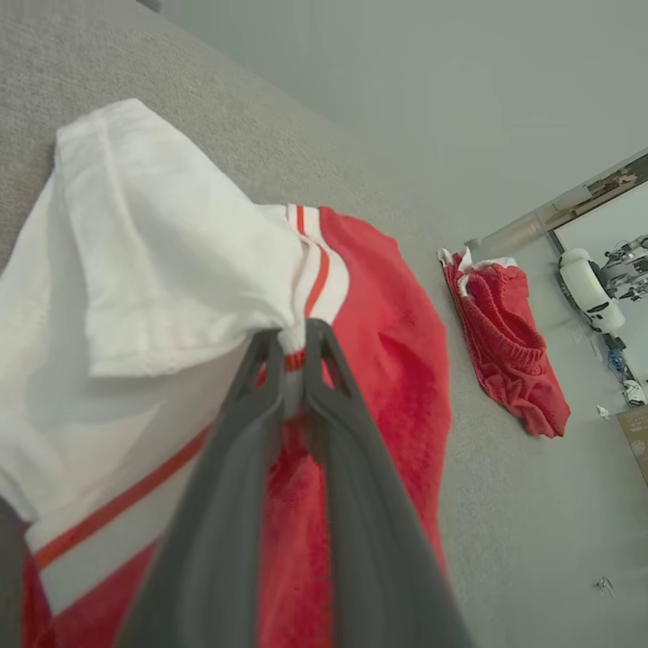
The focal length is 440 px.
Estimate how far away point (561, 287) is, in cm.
314.8
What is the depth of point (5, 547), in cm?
10.8
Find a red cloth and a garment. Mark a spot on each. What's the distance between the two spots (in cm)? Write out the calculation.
Red cloth: at (501, 336), depth ~ 35.6 cm
Garment: at (74, 336), depth ~ 12.8 cm
Difference across the image ~ 24.2 cm
Depth difference = 35.6 - 12.8 = 22.8 cm
Distance = sqrt(difference across the image**2 + depth difference**2) = sqrt(24.2**2 + 22.8**2) = 33.2 cm
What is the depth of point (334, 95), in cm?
73.6
